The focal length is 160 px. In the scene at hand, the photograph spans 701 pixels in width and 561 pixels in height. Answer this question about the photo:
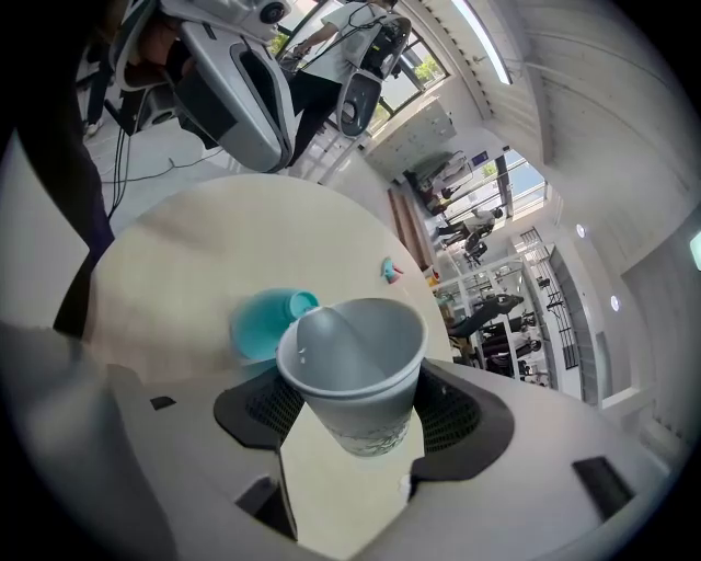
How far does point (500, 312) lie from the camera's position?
1.161m

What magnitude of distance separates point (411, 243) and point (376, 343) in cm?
271.4

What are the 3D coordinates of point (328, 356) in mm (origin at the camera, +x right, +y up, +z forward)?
(-17, -44, 88)

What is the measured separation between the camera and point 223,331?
167mm

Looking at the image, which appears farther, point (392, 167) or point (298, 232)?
point (392, 167)

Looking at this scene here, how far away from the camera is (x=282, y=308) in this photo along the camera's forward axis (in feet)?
0.364

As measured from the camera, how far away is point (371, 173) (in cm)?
299.8

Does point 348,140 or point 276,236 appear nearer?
point 276,236

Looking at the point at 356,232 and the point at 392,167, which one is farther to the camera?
the point at 392,167

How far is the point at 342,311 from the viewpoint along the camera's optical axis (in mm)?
100

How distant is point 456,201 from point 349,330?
5.814m

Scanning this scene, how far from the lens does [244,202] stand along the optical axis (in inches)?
9.42

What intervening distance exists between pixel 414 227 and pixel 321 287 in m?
2.931

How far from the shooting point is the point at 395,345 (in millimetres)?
88

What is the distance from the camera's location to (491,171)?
3410 mm

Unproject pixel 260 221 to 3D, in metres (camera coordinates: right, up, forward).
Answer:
(-0.168, 0.099, 0.251)

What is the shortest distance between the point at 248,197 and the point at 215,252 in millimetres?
123

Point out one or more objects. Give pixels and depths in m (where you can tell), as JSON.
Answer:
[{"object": "teal container", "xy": [263, 323]}, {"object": "cup", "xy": [353, 361], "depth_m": 0.090}]
